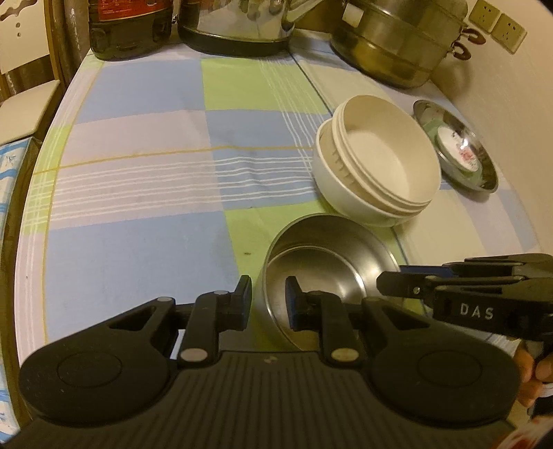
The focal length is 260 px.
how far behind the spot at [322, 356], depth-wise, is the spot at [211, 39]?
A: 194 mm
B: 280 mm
B
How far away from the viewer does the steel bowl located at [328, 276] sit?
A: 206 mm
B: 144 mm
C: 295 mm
A
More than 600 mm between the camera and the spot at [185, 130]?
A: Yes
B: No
B
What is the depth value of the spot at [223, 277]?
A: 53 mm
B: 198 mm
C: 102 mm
B
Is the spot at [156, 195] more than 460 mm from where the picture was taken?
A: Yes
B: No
B
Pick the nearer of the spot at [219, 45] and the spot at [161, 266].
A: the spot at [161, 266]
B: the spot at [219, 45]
A
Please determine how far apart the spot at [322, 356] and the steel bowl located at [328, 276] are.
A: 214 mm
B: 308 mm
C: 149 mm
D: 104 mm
C
